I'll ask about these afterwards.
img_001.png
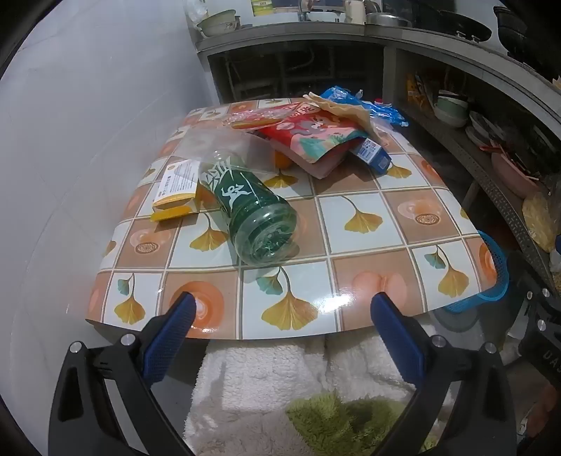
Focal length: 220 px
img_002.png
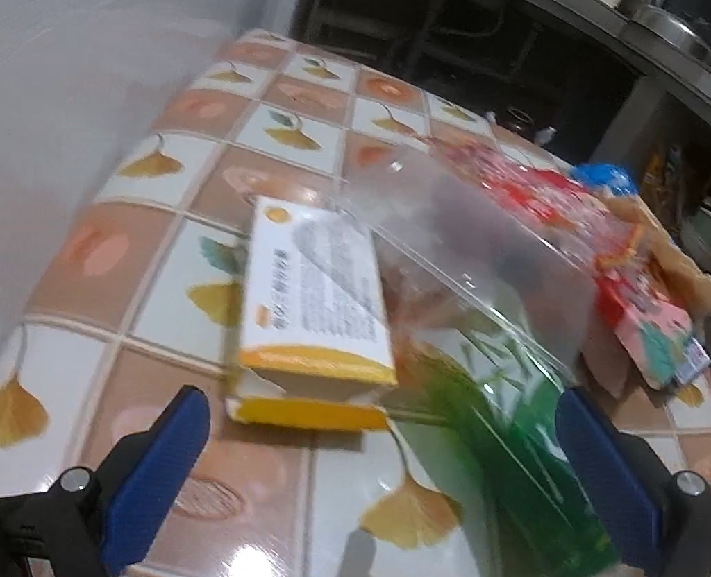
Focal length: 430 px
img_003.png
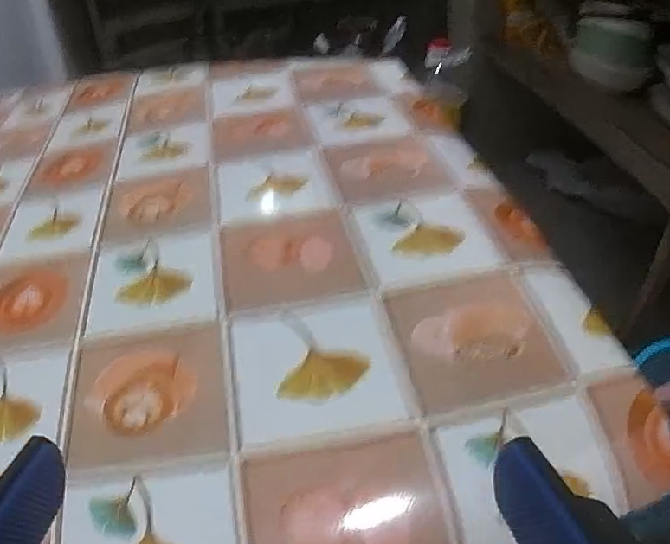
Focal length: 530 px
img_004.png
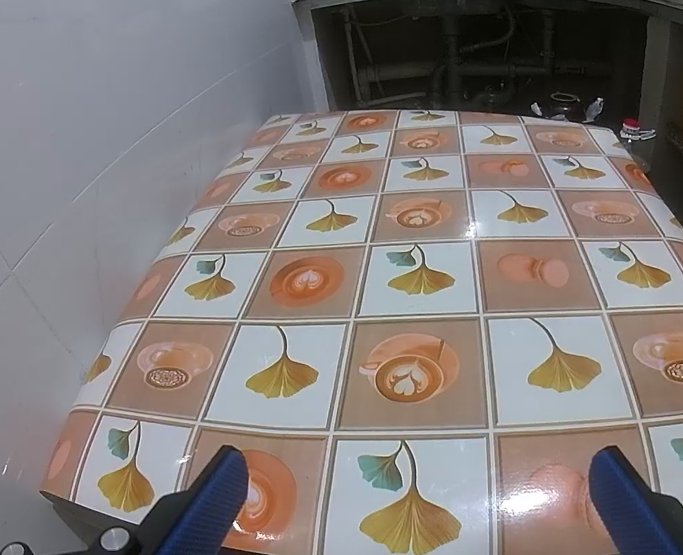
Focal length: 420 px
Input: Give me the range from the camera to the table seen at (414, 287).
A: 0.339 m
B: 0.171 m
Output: A
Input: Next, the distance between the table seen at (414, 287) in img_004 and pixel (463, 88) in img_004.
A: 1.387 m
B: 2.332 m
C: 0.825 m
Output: A
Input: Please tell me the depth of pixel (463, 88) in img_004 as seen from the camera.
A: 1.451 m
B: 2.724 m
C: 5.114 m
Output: A
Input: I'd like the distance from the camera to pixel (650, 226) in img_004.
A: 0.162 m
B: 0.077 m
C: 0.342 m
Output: C
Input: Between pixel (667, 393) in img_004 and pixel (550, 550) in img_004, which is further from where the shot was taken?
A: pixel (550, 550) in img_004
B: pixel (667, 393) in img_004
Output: B
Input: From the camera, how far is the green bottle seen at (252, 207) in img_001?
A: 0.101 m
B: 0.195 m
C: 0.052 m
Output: B
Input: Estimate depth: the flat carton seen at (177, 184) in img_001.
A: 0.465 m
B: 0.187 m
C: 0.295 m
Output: C
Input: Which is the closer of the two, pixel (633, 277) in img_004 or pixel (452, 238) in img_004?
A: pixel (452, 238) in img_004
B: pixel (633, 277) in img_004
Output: B
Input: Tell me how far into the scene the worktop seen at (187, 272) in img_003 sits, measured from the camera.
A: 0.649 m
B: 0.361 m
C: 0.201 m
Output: B
